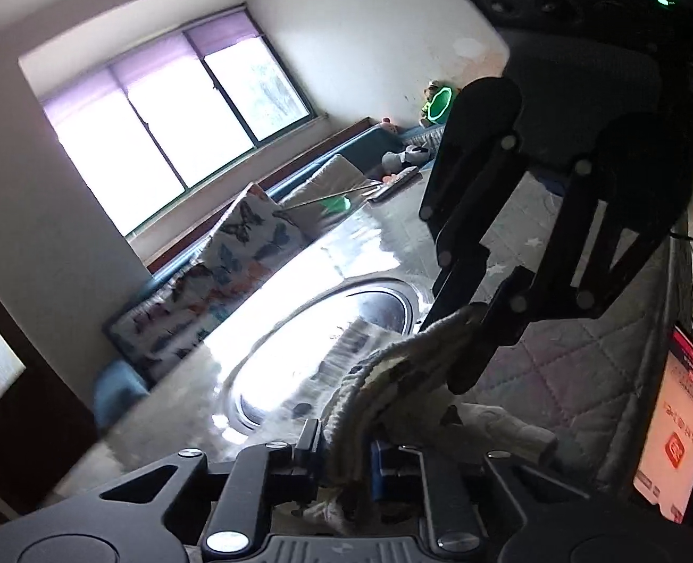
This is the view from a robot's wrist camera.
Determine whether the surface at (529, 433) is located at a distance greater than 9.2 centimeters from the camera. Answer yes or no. yes
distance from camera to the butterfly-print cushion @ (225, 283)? 1.932 meters
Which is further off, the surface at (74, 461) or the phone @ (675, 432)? the surface at (74, 461)
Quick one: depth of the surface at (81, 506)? 0.055 meters
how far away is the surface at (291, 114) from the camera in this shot 3.241 meters
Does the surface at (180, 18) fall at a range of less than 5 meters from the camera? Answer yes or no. yes
